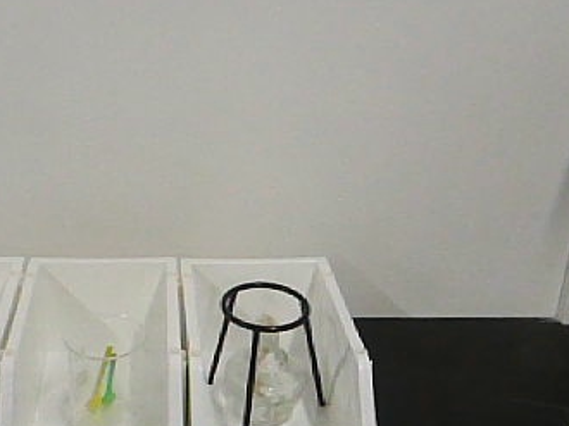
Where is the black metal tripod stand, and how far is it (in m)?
(228, 300), 0.889 m
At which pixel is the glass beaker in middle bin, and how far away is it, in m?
(88, 347), 0.906 m
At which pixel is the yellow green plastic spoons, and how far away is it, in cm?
(104, 394), 82.1 cm
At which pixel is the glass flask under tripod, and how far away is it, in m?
(262, 387), 0.810 m
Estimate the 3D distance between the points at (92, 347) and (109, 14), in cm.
34.6
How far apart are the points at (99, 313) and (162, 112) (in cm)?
22.1
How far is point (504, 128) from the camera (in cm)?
90.4
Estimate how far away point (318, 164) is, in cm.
91.1
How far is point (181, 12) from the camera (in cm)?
84.4
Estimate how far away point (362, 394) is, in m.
0.721
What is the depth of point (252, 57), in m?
0.862
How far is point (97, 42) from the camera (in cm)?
85.7
